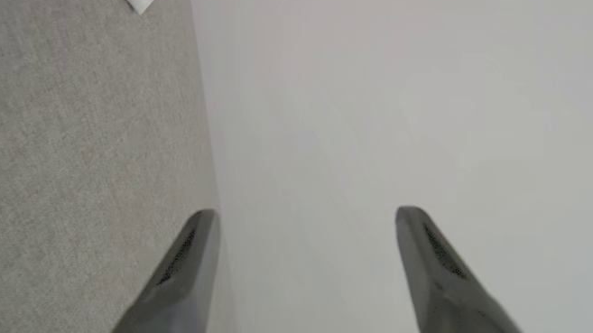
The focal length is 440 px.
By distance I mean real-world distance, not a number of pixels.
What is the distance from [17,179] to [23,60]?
0.046 m

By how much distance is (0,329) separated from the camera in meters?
0.168

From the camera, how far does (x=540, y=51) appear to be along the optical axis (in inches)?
17.04

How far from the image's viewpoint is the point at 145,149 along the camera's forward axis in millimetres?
272

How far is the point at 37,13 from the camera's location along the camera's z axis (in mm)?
180

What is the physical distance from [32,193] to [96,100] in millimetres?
60

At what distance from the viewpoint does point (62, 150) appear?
7.72 inches

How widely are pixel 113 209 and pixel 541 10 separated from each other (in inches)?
16.33

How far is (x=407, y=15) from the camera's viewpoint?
452 mm

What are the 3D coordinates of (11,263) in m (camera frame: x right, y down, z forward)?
(-0.108, 0.037, 0.171)

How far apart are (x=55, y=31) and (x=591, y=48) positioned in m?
0.458

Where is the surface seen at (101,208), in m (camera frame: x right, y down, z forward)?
(-0.098, 0.021, 0.226)

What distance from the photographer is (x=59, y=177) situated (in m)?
0.194

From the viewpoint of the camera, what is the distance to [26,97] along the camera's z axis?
0.573ft

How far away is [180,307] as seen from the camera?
0.261 feet

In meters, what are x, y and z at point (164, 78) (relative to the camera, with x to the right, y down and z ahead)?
(-0.089, -0.059, 0.303)
